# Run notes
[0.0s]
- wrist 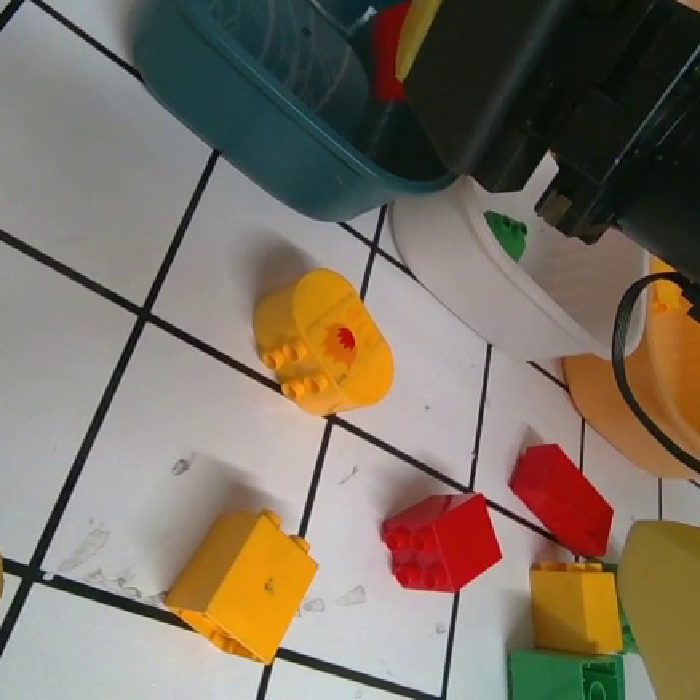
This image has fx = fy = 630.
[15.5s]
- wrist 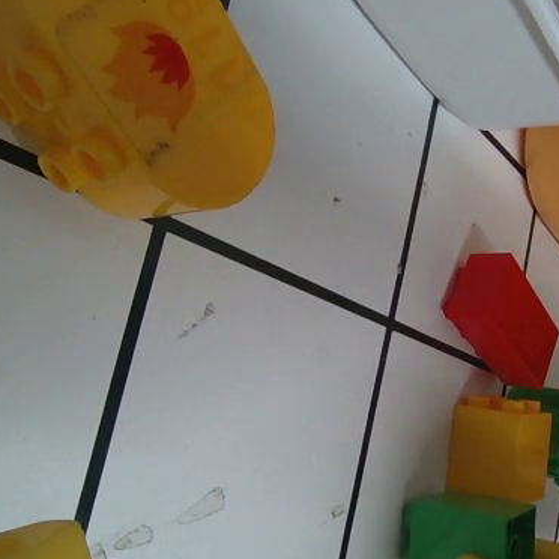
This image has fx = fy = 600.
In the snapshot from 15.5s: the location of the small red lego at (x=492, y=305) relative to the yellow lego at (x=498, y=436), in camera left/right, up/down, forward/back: 0.5 centimetres left, 5.4 centimetres up and 1.2 centimetres back
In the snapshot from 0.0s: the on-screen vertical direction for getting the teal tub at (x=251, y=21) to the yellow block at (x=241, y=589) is down
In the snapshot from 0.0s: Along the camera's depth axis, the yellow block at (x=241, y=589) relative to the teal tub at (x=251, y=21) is closer.
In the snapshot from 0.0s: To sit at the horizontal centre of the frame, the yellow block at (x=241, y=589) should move right.
